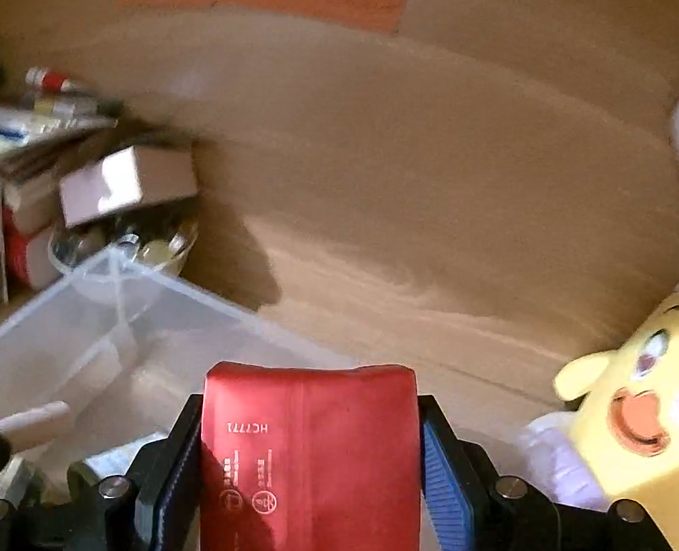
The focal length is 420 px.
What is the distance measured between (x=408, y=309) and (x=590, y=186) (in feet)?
0.500

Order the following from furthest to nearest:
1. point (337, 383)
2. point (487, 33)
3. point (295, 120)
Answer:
point (295, 120) → point (487, 33) → point (337, 383)

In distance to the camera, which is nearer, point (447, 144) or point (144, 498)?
point (144, 498)

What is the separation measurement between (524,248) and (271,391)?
207mm

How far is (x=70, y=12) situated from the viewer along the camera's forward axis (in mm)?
251

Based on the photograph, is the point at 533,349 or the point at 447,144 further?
the point at 533,349

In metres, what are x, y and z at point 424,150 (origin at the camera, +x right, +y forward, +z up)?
(0.052, 0.243, 0.075)

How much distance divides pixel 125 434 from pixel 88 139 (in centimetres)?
18.2

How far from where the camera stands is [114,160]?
0.228m

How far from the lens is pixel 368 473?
0.093 metres

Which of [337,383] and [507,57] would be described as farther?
[507,57]

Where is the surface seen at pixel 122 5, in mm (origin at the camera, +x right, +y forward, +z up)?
(-157, 241, 208)

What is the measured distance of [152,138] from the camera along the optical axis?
0.245 meters

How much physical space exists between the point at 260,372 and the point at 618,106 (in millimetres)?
234

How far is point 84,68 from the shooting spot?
27.6 centimetres

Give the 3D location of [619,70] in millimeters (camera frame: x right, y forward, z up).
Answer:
(158, 179, 117)

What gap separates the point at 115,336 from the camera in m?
0.236

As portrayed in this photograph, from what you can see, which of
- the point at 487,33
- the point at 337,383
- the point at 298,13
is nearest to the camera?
the point at 337,383

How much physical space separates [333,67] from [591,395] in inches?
9.83

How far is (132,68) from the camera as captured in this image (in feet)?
0.875

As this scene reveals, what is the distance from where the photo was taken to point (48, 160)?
0.749 feet

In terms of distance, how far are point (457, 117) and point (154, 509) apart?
9.26 inches

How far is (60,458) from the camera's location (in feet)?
0.596
